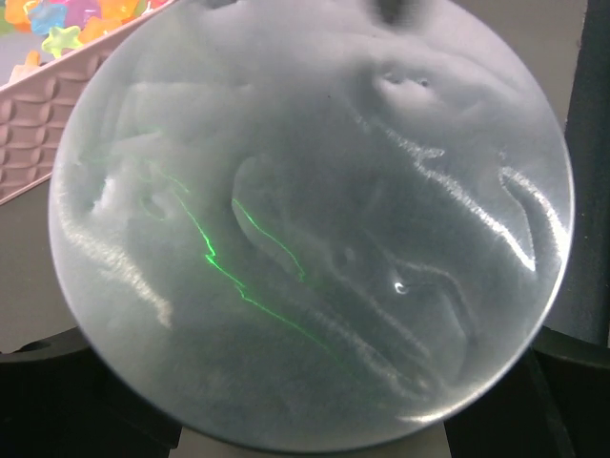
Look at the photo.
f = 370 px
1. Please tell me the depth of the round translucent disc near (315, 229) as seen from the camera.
About 5.9 centimetres
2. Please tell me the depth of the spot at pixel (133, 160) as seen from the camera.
About 6.1 centimetres
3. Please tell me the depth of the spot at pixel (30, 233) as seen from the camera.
About 16.7 centimetres
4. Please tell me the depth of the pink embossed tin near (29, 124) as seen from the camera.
About 14.5 centimetres
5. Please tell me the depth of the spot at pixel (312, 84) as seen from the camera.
About 6.4 centimetres
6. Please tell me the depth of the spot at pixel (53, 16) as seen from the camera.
About 19.3 centimetres
